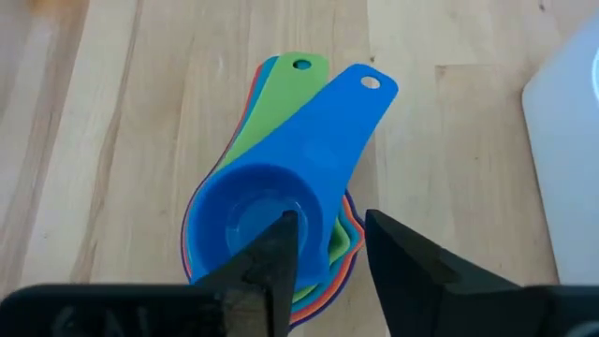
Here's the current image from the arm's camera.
**Question:** Camera distance of pixel (533, 76)? In cm, please. Reply in plain English.
**Answer:** Close to 19.4 cm.

**Question:** Depth reading at pixel (119, 304)? In cm, please. Reply in plain English.
**Answer:** Pixel (119, 304) sits about 3.5 cm away.

**Question:** Say the depth of the top mid blue cup at (282, 200). In cm, please. Reply in plain English.
**Answer:** Somewhere near 13.3 cm.

